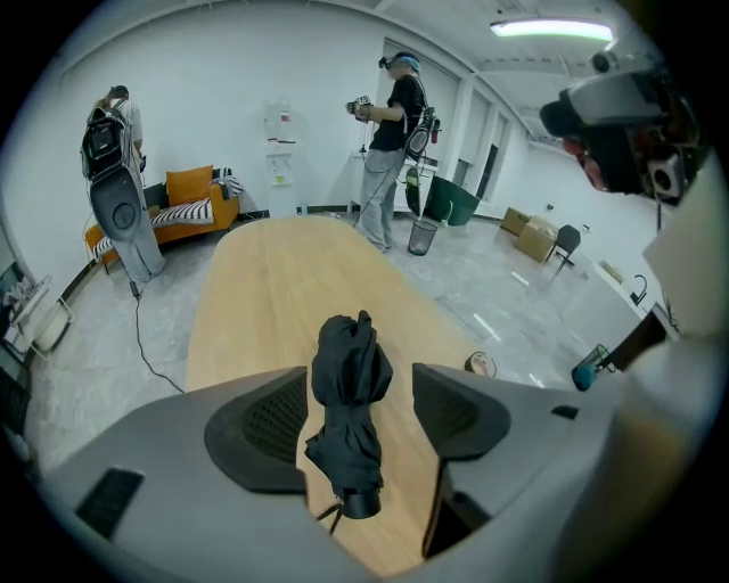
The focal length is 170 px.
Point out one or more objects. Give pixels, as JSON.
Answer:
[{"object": "orange sofa", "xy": [188, 188]}]

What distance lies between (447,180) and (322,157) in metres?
1.538

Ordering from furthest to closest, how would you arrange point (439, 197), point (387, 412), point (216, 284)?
point (439, 197) → point (216, 284) → point (387, 412)

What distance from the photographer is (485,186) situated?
3.203 m

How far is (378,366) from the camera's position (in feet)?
0.628

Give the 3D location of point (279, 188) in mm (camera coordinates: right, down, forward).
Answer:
(-788, -950, 1408)

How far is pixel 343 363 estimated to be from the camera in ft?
0.551

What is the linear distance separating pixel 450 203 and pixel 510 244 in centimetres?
143.9

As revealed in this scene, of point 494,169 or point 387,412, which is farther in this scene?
point 494,169

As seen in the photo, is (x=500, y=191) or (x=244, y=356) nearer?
(x=244, y=356)

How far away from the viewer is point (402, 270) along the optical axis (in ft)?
3.990

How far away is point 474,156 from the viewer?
2.502 m

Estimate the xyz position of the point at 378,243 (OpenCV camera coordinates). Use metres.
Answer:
(0.128, -0.356, 1.327)

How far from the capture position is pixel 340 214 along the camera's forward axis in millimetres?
1970

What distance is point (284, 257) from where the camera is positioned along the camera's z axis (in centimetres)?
43.3

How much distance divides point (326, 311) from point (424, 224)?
133.0cm

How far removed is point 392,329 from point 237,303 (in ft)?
1.000

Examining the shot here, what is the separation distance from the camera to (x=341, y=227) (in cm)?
63.6
